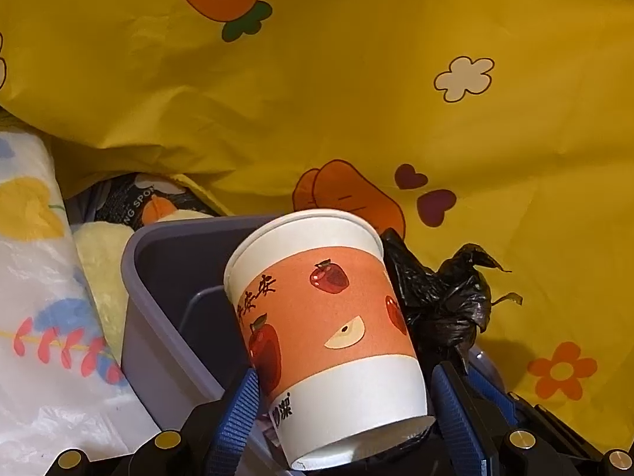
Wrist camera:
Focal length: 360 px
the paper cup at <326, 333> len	3 inches.
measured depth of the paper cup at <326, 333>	4 inches.
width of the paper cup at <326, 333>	2 inches.
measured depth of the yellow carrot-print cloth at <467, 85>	13 inches.
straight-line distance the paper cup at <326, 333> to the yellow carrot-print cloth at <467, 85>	13 inches.
